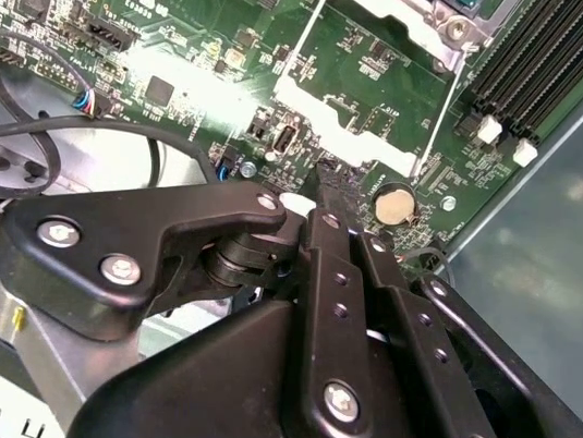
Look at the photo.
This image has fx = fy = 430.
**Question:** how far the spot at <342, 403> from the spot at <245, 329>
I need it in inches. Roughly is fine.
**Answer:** Approximately 1 in.

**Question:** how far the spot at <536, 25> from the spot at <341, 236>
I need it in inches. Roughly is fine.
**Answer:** Approximately 5 in.

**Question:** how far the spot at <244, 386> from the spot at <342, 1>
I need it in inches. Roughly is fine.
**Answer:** Approximately 6 in.

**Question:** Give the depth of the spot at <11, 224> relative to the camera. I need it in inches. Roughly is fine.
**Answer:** Approximately 3 in.

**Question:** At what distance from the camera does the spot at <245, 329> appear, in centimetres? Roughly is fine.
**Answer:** 8 cm.

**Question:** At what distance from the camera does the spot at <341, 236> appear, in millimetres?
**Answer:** The spot at <341, 236> sits about 120 mm away.

